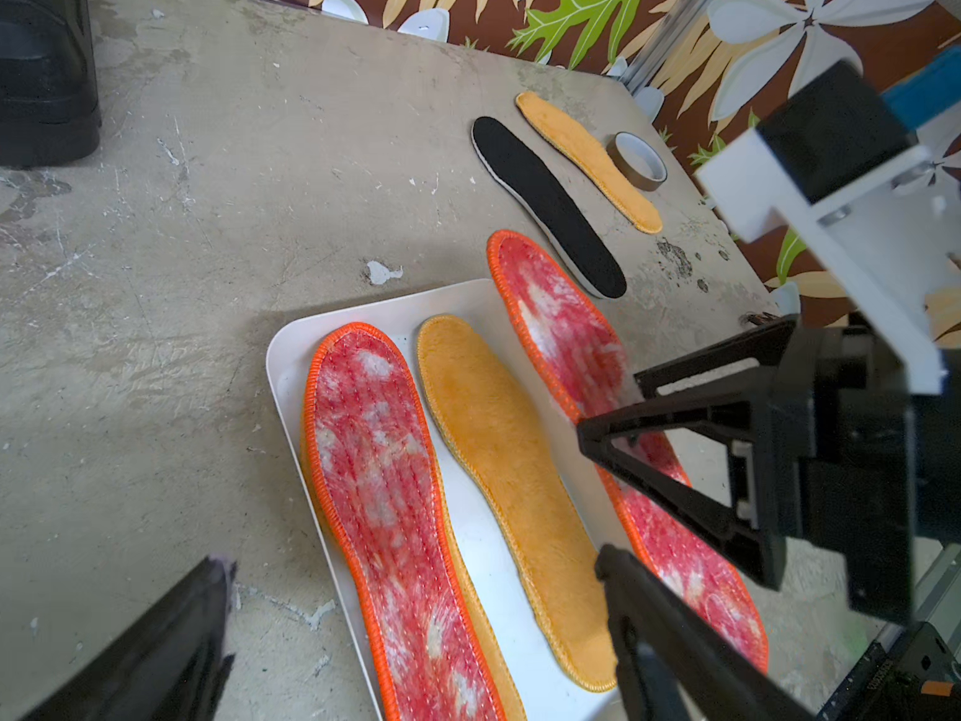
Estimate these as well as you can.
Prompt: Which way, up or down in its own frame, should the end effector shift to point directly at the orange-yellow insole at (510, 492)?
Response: Down

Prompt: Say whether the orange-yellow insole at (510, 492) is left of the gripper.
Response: Nope

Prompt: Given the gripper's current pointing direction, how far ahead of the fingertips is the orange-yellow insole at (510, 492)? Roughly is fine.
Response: About 135 millimeters

